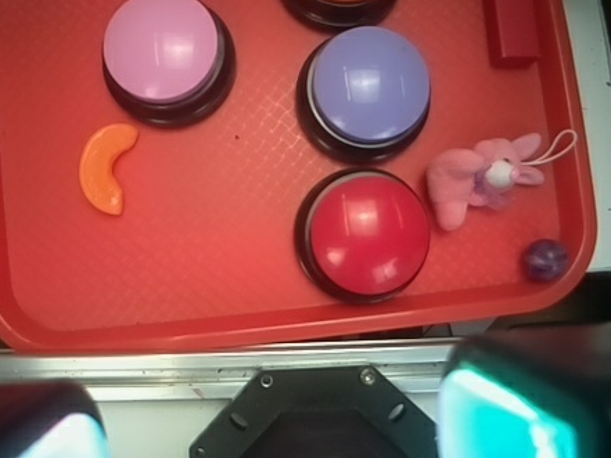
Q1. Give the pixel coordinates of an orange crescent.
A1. (108, 168)

